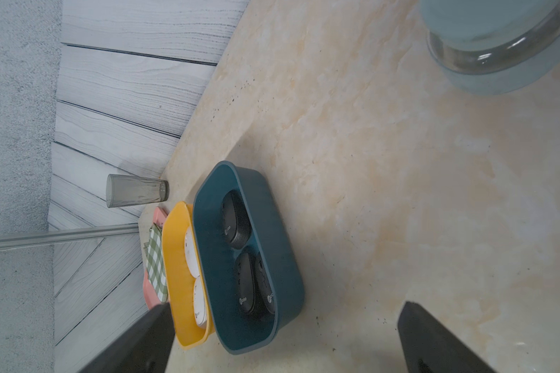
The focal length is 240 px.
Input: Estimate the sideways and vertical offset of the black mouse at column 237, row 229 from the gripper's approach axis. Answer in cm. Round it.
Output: Shift 8 centimeters left and 16 centimeters down.
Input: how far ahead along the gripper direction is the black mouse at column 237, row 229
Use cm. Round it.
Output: Approx. 24 centimeters.
